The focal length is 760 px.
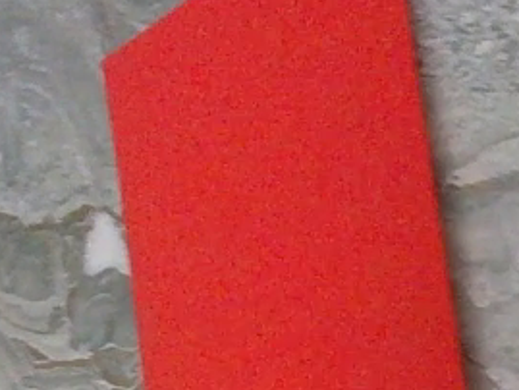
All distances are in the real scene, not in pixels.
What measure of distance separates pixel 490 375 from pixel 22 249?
163 mm

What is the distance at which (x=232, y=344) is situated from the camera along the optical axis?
6.79 inches

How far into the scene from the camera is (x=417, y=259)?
5.45 inches

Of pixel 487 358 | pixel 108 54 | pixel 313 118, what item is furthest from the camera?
pixel 108 54

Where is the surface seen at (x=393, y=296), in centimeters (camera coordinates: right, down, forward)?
(2.6, 1.9, 14.2)

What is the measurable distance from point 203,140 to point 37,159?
0.078 meters

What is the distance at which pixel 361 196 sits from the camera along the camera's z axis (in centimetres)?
14.8

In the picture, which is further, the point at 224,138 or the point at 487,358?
the point at 224,138

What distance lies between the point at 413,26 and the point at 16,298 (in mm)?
162

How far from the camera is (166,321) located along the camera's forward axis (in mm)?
190

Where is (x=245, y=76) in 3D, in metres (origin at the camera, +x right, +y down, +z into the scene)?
(-0.003, -0.026, 0.172)

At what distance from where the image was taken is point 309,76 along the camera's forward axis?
6.24 inches

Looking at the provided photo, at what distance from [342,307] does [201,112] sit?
6.1 cm

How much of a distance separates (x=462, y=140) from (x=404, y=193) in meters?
0.015

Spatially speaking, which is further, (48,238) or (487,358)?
(48,238)

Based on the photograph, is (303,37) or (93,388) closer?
(303,37)

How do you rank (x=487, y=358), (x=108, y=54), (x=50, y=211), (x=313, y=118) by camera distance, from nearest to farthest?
(x=487, y=358) < (x=313, y=118) < (x=108, y=54) < (x=50, y=211)

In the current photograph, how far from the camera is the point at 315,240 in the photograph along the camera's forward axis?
6.13 inches

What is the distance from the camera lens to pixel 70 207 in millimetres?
225

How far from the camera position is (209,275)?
0.586 ft

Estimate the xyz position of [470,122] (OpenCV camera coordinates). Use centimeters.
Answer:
(3.8, -1.3, 13.5)

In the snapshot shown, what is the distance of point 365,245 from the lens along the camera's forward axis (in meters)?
0.147
